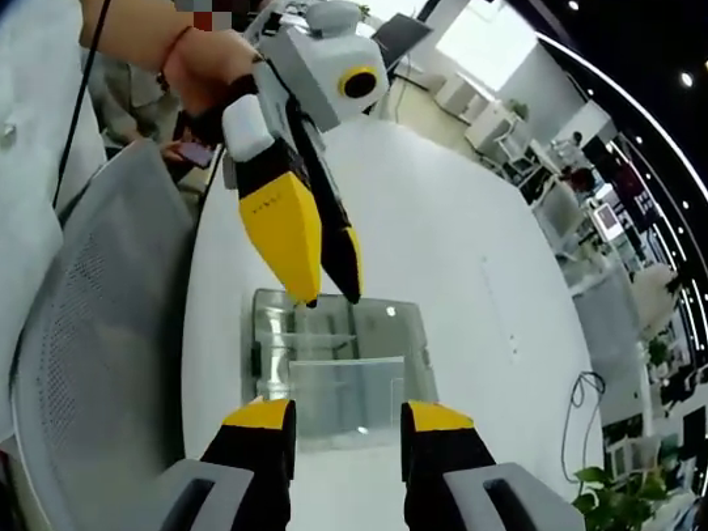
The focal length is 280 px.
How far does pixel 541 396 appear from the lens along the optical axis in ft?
1.547

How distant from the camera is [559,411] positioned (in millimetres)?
481

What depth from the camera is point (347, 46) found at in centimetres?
12.4

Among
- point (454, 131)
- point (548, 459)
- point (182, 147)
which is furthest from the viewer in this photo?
point (454, 131)

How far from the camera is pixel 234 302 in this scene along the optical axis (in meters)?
0.312

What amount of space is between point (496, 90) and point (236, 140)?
5.744 metres

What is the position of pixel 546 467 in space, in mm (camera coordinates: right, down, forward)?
(432, 438, 375)

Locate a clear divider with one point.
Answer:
(346, 398)

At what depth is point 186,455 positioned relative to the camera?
0.642 feet

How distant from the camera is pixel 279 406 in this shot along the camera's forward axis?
0.093 metres

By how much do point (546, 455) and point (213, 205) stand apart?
2.673 ft

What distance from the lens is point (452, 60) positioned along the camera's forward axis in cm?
359.4

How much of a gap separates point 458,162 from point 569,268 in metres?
1.559

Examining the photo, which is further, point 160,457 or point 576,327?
point 576,327

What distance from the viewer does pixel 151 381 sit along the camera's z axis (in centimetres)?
21.4

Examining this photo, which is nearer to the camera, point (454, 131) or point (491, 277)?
point (491, 277)

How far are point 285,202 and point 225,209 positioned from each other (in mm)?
329

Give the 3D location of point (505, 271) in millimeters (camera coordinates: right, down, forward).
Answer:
(391, 11, 639)
